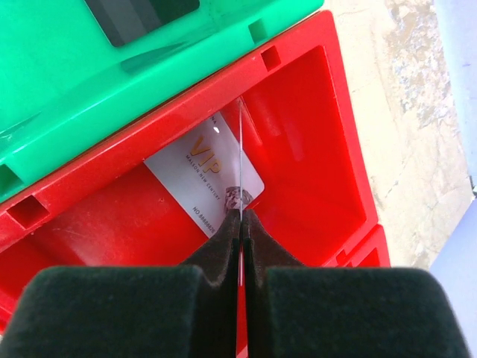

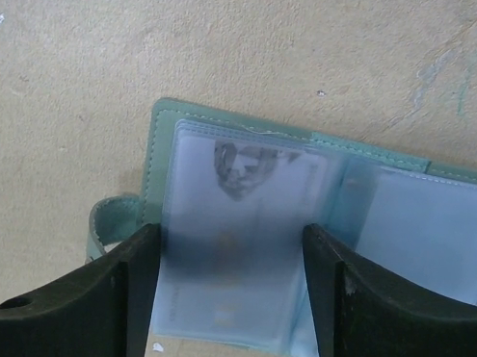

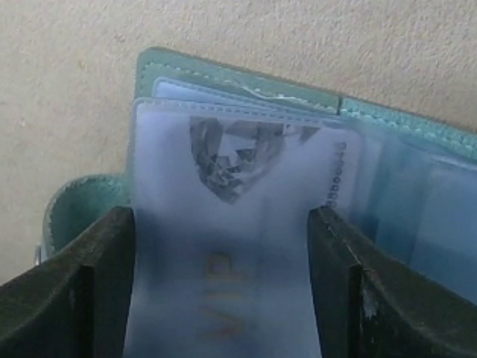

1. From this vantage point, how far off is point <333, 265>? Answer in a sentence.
That's 12 cm.
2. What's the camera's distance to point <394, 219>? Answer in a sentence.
I'd say 14 cm.
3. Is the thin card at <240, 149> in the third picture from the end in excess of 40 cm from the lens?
Nope
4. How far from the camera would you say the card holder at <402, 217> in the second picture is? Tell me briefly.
Somewhere near 14 cm.
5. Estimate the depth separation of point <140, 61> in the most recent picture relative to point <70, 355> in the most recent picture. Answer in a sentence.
Point <140, 61> in the most recent picture is farther by 8 cm.
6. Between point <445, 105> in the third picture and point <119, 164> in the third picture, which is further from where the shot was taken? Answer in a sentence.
Point <119, 164> in the third picture, it's more distant.
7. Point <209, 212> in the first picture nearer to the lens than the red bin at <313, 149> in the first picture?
Nope
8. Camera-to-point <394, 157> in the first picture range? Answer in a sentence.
It's roughly 30 cm from the lens.
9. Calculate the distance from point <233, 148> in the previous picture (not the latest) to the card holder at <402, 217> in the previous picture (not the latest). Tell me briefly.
Straight line: 7 cm.
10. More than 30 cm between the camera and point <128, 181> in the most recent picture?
Nope
